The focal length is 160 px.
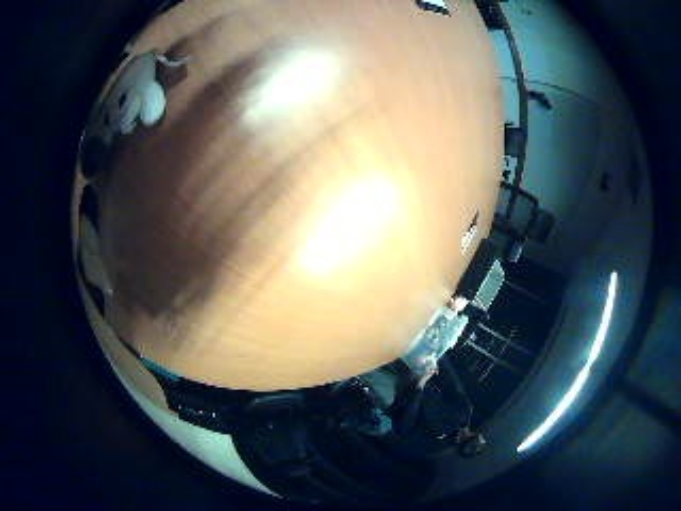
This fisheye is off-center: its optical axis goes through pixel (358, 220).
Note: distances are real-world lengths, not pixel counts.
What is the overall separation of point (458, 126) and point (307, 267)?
344 mm

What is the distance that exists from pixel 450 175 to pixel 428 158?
0.325 ft

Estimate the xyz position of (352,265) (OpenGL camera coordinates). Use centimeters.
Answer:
(-0.9, -5.7, -18.8)

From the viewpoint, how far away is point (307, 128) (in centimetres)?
10.7

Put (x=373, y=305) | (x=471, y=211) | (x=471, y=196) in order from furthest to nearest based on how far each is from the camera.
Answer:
(x=471, y=211) → (x=471, y=196) → (x=373, y=305)

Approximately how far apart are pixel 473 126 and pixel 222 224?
485 mm

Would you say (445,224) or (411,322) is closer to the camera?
(445,224)

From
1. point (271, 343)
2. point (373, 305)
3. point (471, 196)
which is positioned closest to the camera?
point (271, 343)

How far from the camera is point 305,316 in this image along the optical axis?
0.170 metres

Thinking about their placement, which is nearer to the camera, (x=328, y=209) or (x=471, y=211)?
(x=328, y=209)

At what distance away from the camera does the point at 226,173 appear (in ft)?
0.275

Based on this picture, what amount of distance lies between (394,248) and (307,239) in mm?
140

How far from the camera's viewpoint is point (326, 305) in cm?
18.6

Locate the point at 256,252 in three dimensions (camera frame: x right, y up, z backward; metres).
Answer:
(-0.083, -0.028, -0.114)

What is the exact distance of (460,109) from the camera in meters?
0.240

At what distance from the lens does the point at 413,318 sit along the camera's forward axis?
19.86 inches

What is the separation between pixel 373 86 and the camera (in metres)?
0.124

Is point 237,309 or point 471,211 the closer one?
point 237,309

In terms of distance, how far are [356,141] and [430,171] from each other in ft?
0.478

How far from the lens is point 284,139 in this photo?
10.0 cm

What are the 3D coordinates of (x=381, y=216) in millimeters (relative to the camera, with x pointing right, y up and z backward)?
(27, 2, -192)

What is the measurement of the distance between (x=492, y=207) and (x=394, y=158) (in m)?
1.198

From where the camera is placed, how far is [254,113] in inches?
3.19
